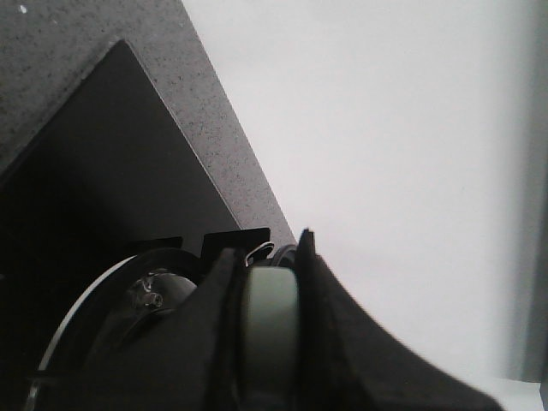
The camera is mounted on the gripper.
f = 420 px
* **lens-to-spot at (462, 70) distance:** 34.7 cm
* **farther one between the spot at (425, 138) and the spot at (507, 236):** the spot at (507, 236)
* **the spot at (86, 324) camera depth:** 19.0 cm
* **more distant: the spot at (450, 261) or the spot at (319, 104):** the spot at (450, 261)
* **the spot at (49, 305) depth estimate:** 19.0 cm
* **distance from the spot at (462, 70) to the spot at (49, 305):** 33.4 cm
